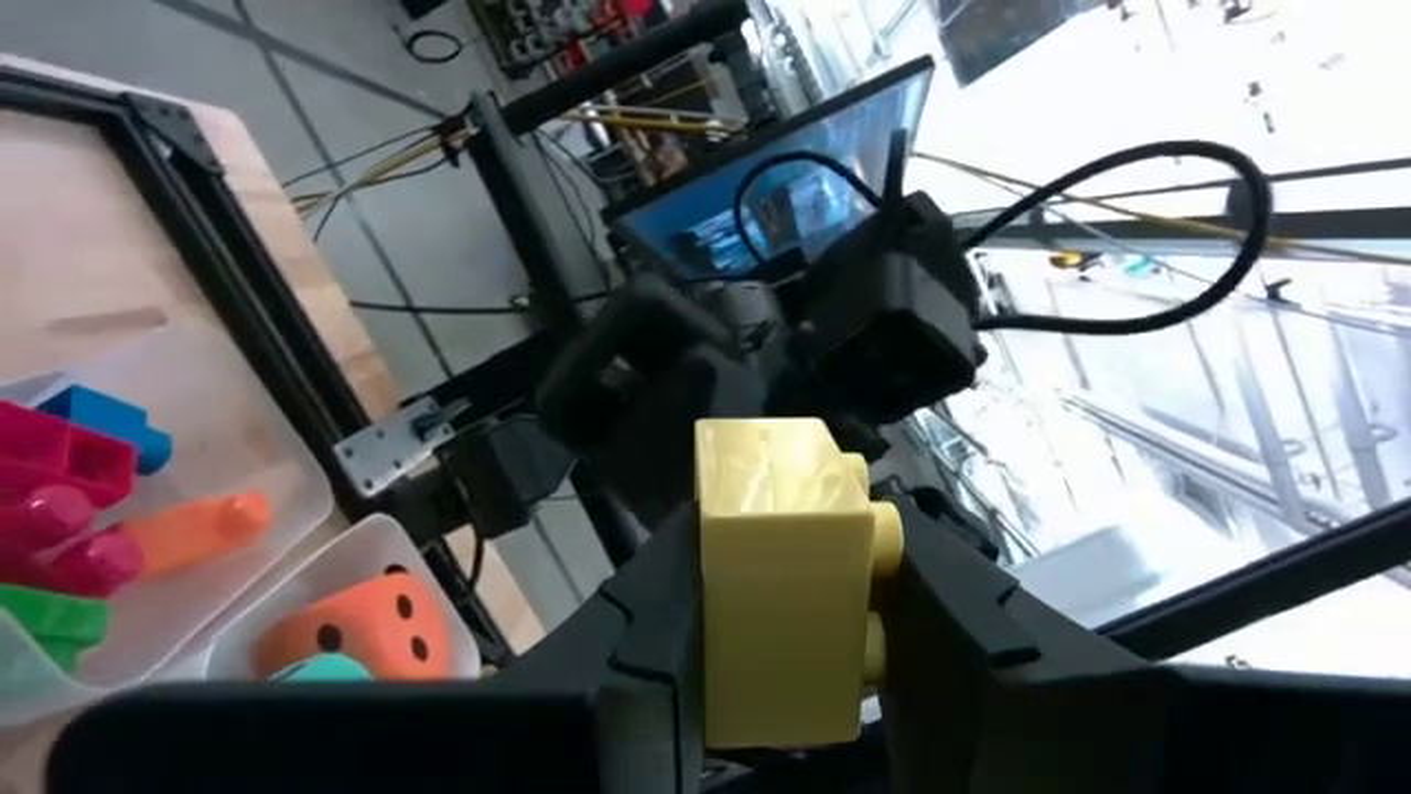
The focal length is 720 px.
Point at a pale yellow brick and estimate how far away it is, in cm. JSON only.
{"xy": [777, 578], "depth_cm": 7.8}
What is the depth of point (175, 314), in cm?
50.0
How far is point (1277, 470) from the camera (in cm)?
299.6
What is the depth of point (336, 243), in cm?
241.1
